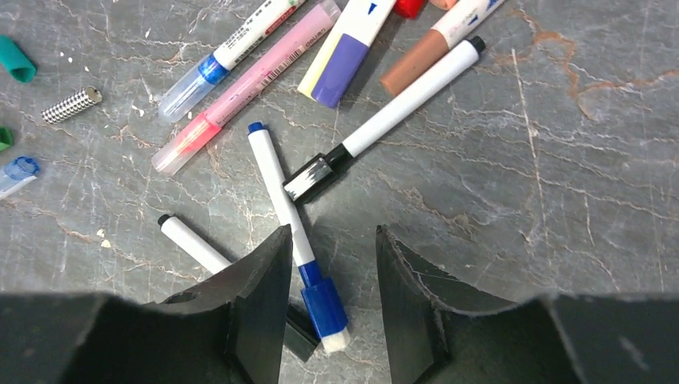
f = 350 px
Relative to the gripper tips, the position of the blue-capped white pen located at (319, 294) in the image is lower.
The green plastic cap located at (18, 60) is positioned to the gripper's left.
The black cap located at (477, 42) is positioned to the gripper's right.
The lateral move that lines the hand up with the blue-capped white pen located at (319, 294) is 0.3 inches to the left.
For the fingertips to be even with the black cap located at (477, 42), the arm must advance 2.1 inches.
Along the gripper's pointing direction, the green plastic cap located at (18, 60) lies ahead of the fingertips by 4.2 inches.
